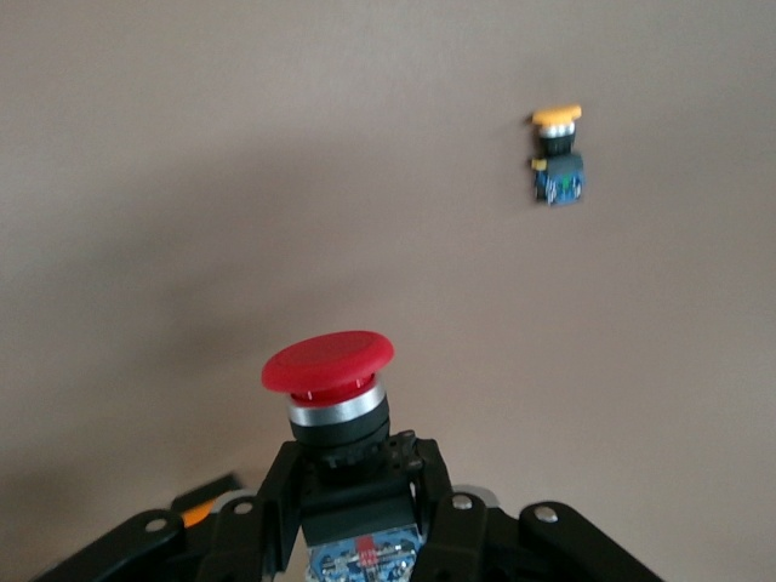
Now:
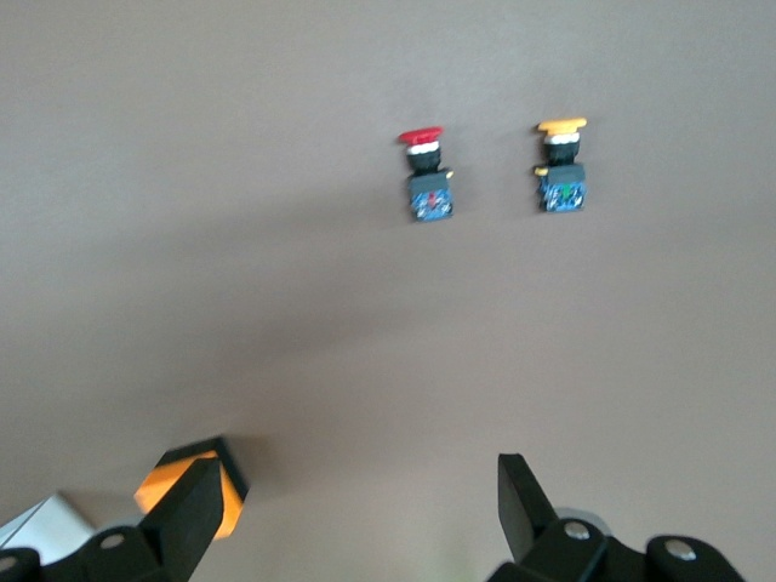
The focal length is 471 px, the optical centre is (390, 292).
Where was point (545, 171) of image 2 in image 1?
[543, 165]
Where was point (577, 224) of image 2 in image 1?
[578, 214]
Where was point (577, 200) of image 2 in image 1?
[577, 190]
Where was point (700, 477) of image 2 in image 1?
[697, 432]
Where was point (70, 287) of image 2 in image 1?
[39, 346]
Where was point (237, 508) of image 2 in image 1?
hidden
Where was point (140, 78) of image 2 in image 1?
[88, 103]
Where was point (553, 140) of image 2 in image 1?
[550, 132]
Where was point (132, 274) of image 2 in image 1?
[110, 322]
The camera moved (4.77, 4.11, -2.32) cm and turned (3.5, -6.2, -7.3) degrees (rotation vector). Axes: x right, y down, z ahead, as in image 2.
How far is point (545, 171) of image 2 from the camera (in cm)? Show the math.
In image 1: (543, 165)
Lens distortion: small
Without the rotation = (543, 165) rotated by (-3.5, 6.2, 7.3) degrees = (613, 215)
Shift in x = 613 - 545 = 68 px
Pixels from centre = 613 - 390 = 223 px
Depth = (focal length × move right - pixels from centre × move ahead) / shift = (471 × 4.77 - 223 × (-2.32)) / 68 = (2246.67 - (-517.36)) / 68 = 2764.03 / 68 = 40.6 cm
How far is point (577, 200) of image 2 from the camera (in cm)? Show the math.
In image 1: (577, 190)
Lens distortion: small
Without the rotation = (577, 190) rotated by (-3.5, 6.2, 7.3) degrees = (647, 244)
Shift in x = 647 - 577 = 70 px
Pixels from centre = 647 - 390 = 257 px
Depth = (focal length × move right - pixels from centre × move ahead) / shift = (471 × 4.77 - 257 × (-2.32)) / 70 = (2246.67 - (-596.24)) / 70 = 2842.91 / 70 = 40.6 cm
